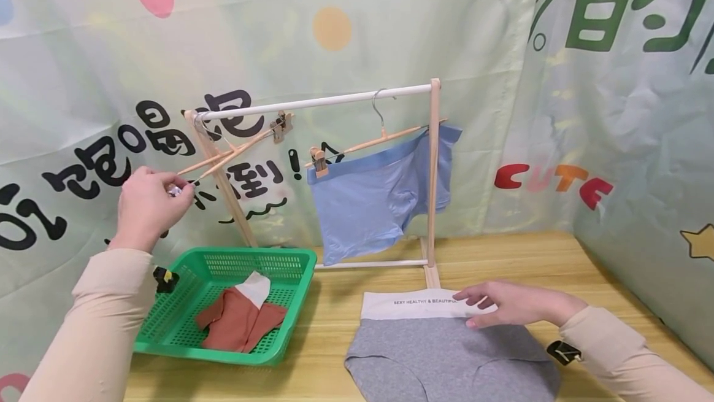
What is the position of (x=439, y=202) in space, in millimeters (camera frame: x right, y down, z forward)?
(191, 3, 662)

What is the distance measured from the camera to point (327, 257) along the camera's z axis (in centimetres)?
54.0

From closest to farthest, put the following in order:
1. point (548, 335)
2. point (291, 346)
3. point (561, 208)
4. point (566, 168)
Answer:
point (548, 335)
point (291, 346)
point (566, 168)
point (561, 208)

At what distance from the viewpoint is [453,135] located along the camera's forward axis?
0.58 metres

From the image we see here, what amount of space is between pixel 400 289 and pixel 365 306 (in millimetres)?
90

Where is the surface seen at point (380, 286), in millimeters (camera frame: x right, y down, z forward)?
(55, 220, 670)

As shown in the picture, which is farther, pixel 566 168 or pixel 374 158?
pixel 566 168

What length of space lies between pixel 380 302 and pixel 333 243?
0.20 m

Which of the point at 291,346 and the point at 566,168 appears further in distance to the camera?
the point at 566,168

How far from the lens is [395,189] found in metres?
0.59

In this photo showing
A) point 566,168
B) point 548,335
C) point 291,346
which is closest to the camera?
point 548,335

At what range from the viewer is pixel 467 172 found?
64.8cm

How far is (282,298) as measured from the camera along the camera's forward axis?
0.67 m

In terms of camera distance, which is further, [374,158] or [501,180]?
[501,180]

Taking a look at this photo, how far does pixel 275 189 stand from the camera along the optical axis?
2.364ft

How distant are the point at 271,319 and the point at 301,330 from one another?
6.7 centimetres

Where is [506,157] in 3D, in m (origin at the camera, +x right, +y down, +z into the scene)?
(0.324, -0.105, 0.622)

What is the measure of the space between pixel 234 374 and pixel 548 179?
79.3 cm

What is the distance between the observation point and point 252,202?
739 millimetres

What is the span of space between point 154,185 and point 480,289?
53.6 centimetres

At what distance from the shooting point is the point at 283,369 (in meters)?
0.53

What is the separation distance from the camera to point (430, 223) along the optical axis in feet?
1.98

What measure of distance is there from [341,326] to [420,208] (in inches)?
13.75
